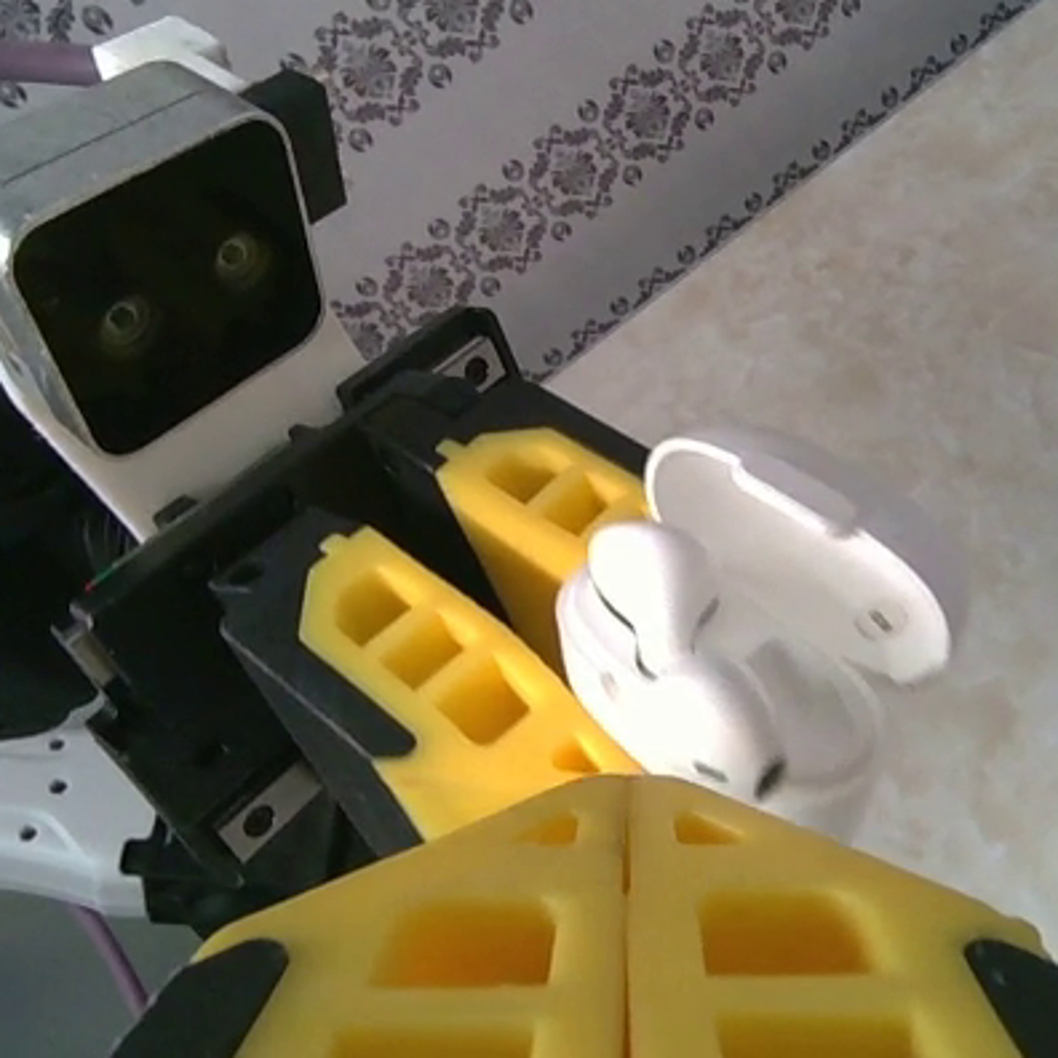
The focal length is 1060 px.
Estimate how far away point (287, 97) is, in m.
0.158
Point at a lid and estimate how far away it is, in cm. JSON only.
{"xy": [800, 527], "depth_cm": 12.1}
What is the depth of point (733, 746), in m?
0.116
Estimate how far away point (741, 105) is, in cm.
69.9
